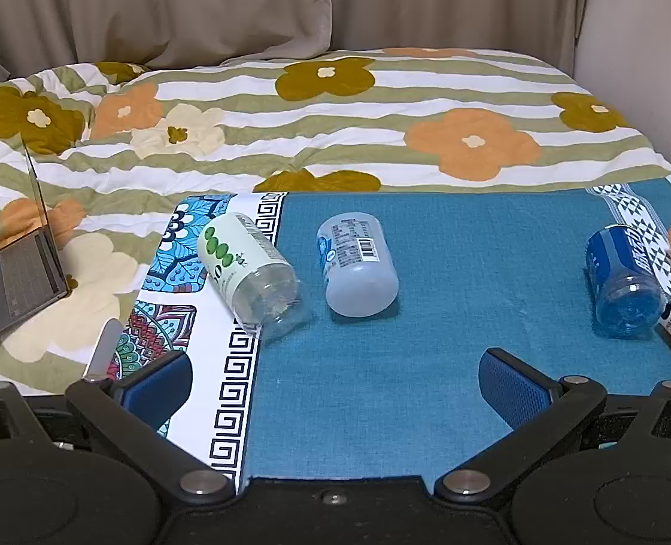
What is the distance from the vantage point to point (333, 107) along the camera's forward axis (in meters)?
1.012

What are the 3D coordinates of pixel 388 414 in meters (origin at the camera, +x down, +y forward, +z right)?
(0.106, 0.321, 0.040)

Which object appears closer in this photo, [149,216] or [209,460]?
[209,460]

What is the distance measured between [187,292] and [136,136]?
0.791m

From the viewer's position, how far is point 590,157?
0.820 m

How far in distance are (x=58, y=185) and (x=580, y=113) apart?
129.1 centimetres

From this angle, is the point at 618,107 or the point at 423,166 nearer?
the point at 423,166

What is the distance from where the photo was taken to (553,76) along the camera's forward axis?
1.149 meters

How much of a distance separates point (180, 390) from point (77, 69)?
154.9 centimetres

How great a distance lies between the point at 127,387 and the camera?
10.3 cm

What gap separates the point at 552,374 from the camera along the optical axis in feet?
1.079

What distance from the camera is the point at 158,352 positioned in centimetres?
36.6

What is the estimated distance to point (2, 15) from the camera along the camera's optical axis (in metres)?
1.054

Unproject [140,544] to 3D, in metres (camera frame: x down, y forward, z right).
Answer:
(0.036, 0.046, -0.025)

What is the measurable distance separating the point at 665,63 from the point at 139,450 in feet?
4.414

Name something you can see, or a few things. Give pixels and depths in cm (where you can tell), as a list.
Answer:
- teal tablecloth (464,256): 42.6 cm
- blue cup (620,281): 31.8 cm
- flowered quilt (284,118): 100.9 cm
- green-dotted clear cup (248,272)
- frosted white cup (358,262): 34.8 cm
- open laptop (21,279): 68.5 cm

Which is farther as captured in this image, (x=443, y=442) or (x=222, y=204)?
(x=222, y=204)

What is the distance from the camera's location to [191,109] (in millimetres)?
1078
